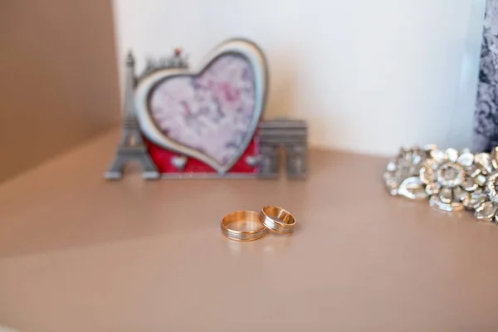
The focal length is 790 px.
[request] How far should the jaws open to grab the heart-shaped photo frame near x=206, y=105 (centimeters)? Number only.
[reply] 7.6
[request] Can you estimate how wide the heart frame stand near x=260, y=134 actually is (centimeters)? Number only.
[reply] 10.4
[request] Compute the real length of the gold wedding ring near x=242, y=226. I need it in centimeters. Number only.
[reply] 2.3
